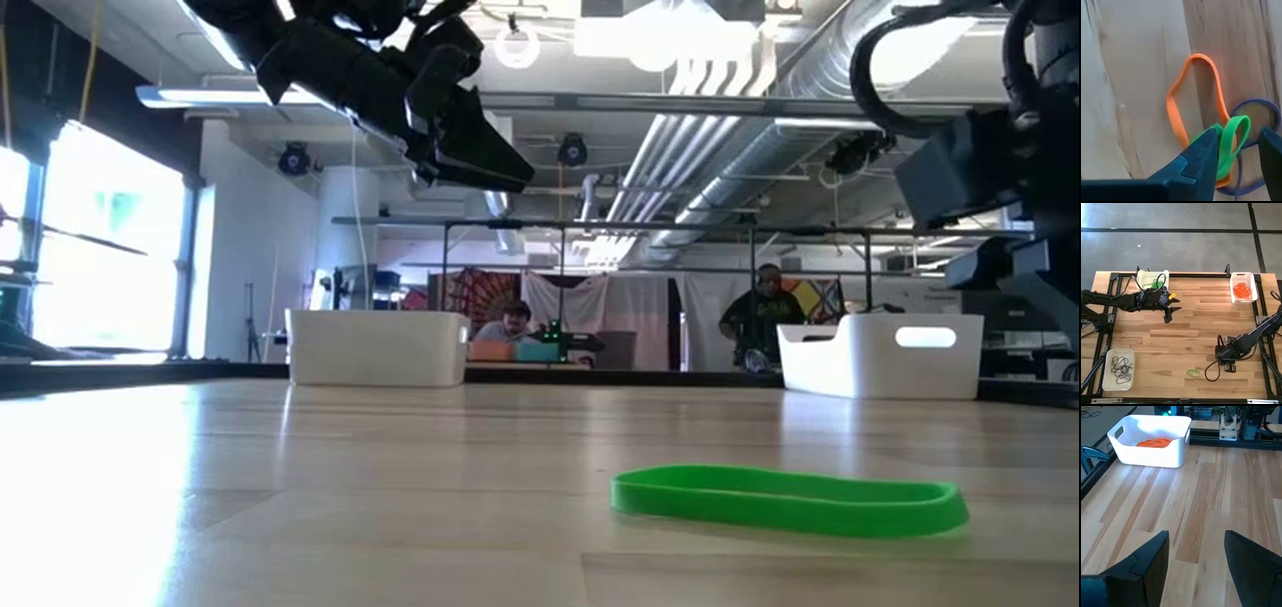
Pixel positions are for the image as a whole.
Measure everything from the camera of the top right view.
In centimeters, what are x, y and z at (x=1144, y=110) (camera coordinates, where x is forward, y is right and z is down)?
(12.3, -2.0, 0.5)

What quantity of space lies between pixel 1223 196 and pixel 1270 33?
0.328 feet

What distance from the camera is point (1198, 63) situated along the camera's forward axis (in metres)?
0.107

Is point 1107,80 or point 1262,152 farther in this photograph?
point 1107,80

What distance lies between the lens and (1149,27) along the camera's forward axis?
0.110 meters

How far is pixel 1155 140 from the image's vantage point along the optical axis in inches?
5.01

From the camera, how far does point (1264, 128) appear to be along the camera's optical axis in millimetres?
98

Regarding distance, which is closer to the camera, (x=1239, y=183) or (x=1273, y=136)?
(x=1273, y=136)

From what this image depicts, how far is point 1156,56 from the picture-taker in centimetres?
11.3

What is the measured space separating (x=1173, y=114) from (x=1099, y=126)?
0.160 ft

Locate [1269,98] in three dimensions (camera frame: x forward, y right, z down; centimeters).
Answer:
(10.1, 4.6, -0.1)

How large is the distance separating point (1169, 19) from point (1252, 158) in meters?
0.088

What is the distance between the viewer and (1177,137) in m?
0.121

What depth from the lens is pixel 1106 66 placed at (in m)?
0.123

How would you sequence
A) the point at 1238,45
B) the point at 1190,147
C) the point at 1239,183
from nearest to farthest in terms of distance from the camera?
the point at 1190,147, the point at 1238,45, the point at 1239,183

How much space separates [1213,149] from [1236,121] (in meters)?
0.028

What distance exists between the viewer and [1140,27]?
0.111 metres

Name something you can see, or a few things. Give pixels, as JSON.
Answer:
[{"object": "dark band", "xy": [1264, 116]}, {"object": "orange band", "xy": [1195, 108]}, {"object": "green band", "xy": [1233, 136]}]
